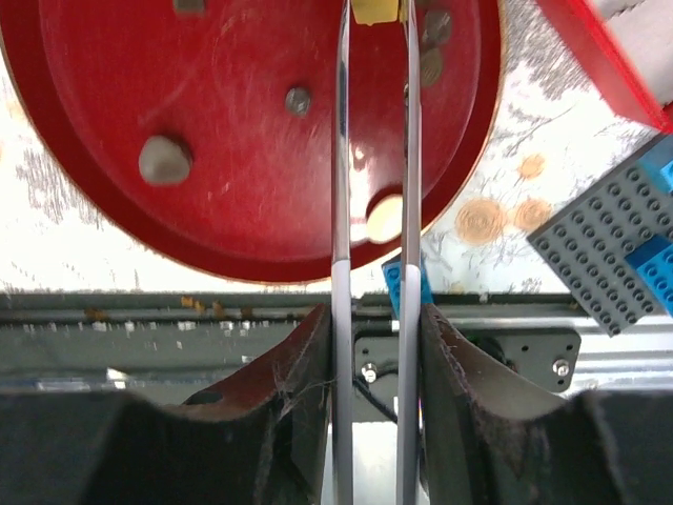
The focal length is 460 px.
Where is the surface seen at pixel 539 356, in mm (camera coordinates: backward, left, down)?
(-389, -182, 92)

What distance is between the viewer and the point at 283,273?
355 mm

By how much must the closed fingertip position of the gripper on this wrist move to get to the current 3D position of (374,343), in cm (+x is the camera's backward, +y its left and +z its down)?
(-24.3, -2.1, 5.9)

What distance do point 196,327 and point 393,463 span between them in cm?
24.6

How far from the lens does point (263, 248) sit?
363mm

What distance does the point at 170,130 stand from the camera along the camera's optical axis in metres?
0.33

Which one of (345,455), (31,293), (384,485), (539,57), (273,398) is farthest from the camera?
(384,485)

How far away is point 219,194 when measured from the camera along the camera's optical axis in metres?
0.34

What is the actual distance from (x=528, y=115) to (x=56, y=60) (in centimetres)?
31.5

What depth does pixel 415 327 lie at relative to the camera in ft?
0.41

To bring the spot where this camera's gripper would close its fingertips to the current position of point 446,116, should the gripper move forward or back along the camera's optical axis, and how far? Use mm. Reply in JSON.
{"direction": "forward", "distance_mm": 162}

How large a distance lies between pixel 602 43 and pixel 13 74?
34.7cm

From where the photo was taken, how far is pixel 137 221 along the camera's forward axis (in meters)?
0.34

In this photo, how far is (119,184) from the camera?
0.34 metres

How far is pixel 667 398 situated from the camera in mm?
32

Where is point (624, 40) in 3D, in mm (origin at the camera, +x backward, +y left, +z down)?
(-283, -190, -140)

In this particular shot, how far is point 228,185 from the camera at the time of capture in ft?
1.12

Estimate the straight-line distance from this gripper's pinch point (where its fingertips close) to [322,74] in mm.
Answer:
210

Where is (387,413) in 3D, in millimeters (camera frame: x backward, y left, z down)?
(-424, -48, 152)

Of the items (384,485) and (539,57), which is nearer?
(539,57)

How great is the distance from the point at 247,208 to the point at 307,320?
23.5 cm

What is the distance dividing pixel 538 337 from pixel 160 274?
0.32m

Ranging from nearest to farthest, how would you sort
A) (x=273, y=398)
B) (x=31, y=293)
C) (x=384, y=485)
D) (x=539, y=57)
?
1. (x=273, y=398)
2. (x=539, y=57)
3. (x=31, y=293)
4. (x=384, y=485)

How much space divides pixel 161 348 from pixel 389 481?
27.2cm

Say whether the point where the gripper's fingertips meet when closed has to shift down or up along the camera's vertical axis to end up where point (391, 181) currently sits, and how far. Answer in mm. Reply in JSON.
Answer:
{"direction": "up", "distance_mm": 72}

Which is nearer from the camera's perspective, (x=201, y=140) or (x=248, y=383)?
(x=248, y=383)

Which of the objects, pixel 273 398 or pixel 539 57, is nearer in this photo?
pixel 273 398
